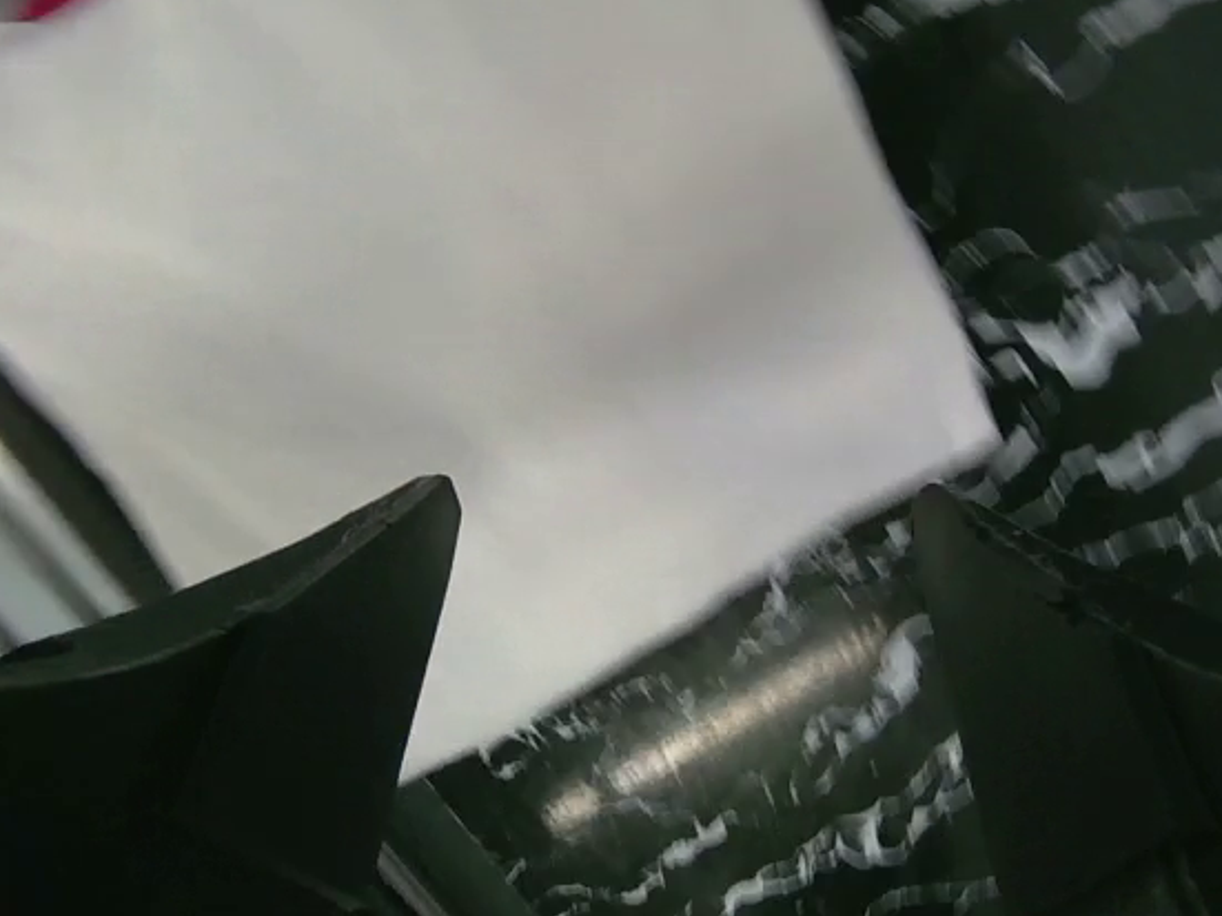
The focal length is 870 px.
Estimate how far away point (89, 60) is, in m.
0.22
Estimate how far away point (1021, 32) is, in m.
0.27
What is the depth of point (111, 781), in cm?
6.0
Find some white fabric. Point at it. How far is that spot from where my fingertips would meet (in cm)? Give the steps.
Where the fingertips would meet: pixel (684, 508), depth ≈ 14.9 cm
White fabric: pixel (473, 171), depth ≈ 23.7 cm
Forward = object depth − fingertip depth = 23.7 − 14.9 = 8.8 cm
Right of the fingertips ≈ -5.9 cm
Down from the fingertips ≈ -8.1 cm
Total distance = √(forward² + right² + down²) = √(8.8² + (-5.9)² + (-8.1)²) = 13.3 cm
